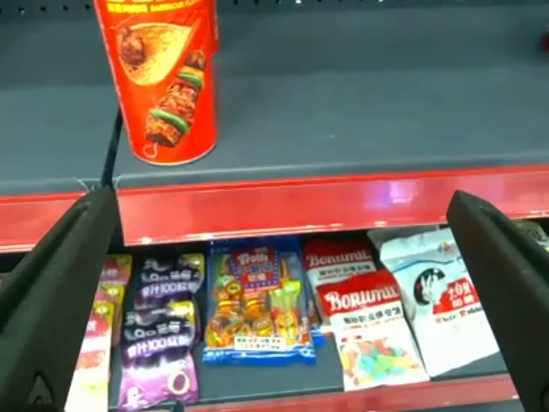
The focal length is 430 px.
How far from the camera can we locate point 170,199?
29.4cm

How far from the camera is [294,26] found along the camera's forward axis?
49.4cm

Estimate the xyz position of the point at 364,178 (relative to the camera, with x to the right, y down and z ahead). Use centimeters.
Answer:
(6.2, -1.9, 30.9)

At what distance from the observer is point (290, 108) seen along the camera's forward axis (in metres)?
0.368

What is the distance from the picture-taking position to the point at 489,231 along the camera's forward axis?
110 millimetres

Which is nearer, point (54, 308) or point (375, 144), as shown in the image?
point (54, 308)

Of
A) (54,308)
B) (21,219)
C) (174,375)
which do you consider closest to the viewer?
(54,308)

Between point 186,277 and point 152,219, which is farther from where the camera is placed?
point 186,277

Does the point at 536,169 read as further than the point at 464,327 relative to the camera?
No

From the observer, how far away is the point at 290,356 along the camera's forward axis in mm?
615

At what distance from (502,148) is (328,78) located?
0.527 ft

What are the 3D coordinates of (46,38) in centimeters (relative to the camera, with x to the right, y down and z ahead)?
(-24.6, -18.0, 45.6)

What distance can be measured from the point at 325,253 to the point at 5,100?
53.4cm

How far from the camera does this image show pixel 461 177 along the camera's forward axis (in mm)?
318

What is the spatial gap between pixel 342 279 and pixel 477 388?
0.252 m

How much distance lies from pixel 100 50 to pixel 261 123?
212mm

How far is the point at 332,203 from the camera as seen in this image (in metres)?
0.310

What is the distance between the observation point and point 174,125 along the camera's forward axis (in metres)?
0.287

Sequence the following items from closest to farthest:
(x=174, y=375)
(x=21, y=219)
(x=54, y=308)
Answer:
1. (x=54, y=308)
2. (x=21, y=219)
3. (x=174, y=375)

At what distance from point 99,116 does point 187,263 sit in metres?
0.400

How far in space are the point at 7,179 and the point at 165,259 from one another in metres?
0.444

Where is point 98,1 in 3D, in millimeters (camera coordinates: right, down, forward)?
(-100, -115, 241)

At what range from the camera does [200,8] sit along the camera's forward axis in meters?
0.254
